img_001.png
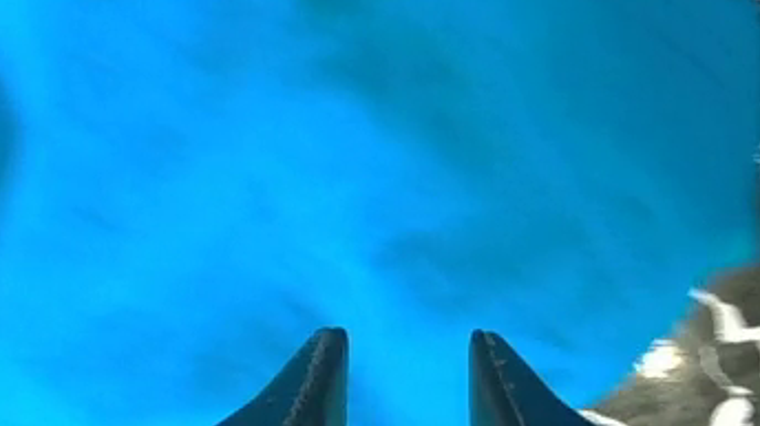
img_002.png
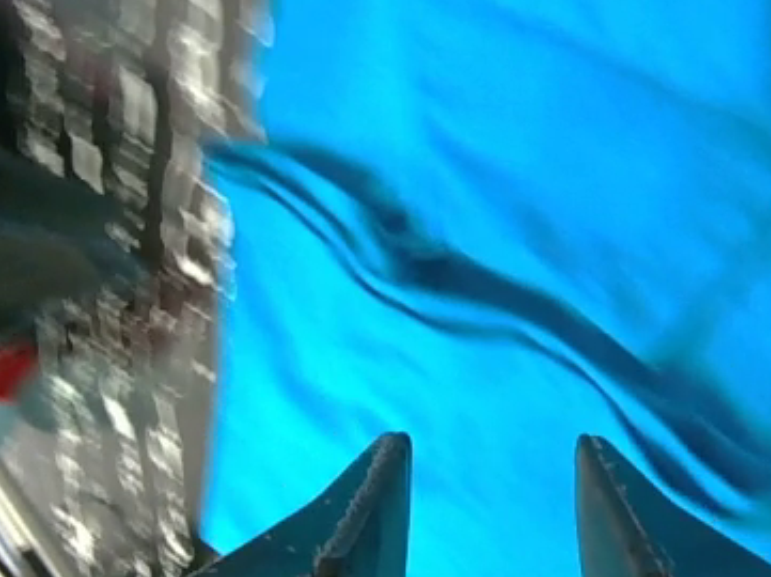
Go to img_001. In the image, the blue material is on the left.
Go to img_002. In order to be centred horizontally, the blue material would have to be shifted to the left.
